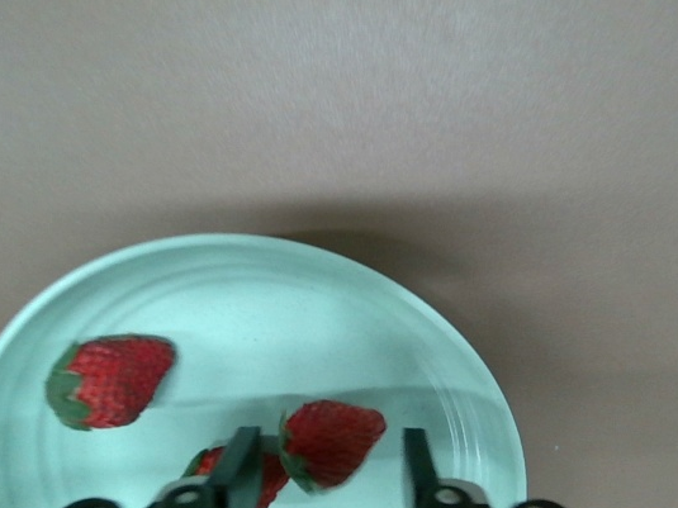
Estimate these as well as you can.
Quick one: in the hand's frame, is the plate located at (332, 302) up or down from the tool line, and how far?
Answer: 2.0 in up.
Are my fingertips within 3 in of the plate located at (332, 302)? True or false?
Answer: True.
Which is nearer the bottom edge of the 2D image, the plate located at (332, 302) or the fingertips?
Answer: The fingertips.
